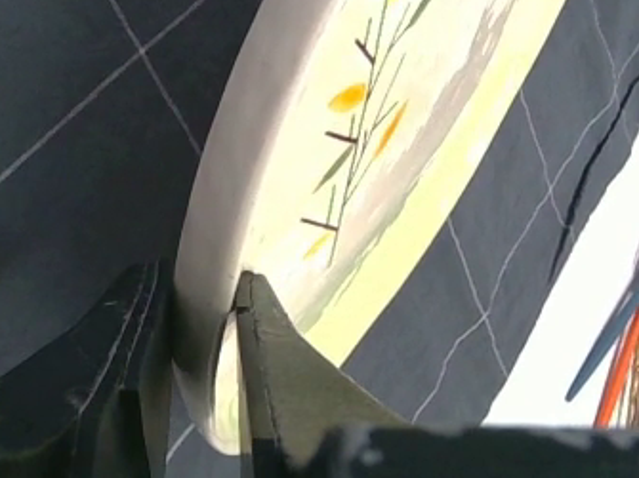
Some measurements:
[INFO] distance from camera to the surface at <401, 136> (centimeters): 19.3
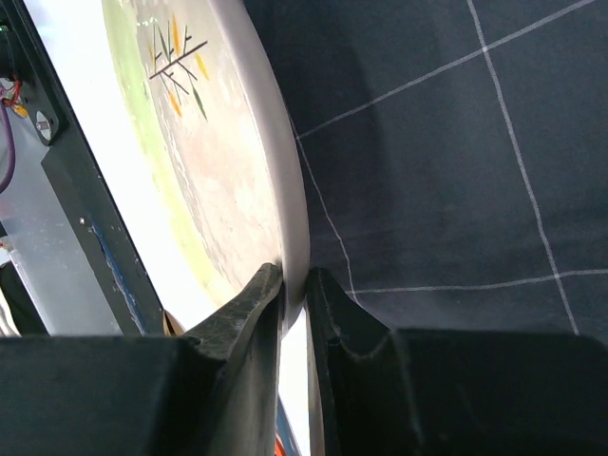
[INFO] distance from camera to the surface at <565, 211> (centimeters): 13.1
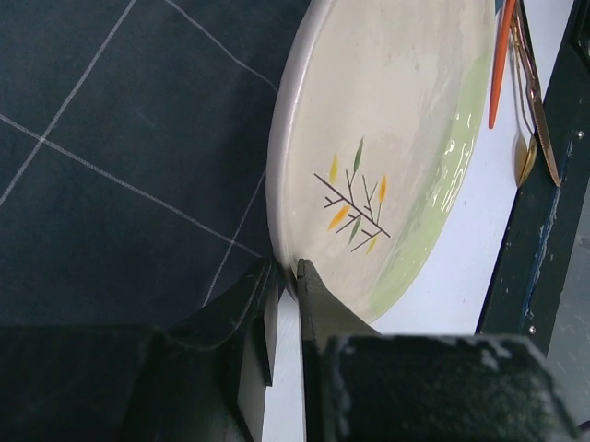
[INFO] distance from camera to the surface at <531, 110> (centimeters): 36.6
